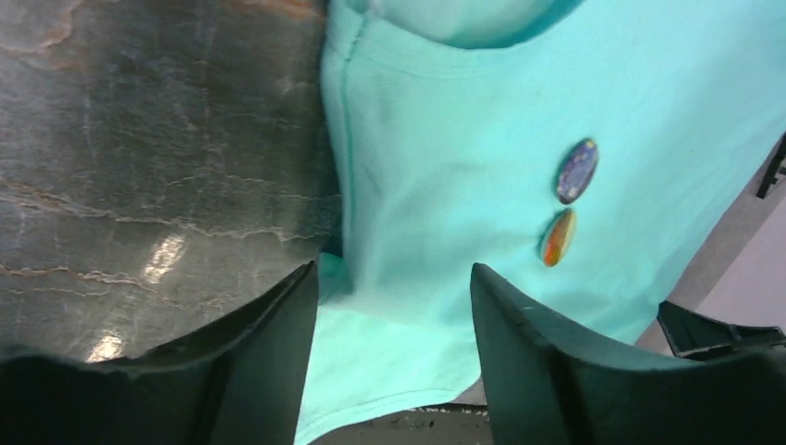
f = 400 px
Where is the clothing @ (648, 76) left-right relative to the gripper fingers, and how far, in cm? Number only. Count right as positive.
16.7
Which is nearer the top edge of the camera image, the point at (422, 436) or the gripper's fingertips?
the gripper's fingertips
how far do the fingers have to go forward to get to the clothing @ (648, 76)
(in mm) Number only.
160
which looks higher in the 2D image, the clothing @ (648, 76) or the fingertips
the clothing @ (648, 76)
